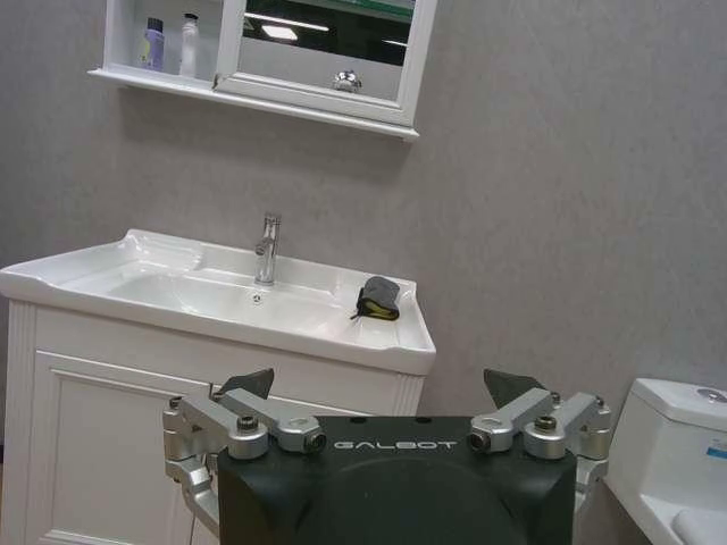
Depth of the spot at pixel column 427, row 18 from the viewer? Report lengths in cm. 99.5 centimetres, roughly.
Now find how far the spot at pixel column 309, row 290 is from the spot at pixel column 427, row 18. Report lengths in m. The distance is about 0.715 metres.
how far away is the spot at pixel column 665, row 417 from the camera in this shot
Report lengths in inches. Maybe 44.3 inches.
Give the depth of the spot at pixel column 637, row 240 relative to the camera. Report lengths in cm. It's roughly 118.6 centimetres from the lens.
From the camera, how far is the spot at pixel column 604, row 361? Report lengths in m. That's 1.259 metres.
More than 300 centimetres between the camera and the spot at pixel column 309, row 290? No
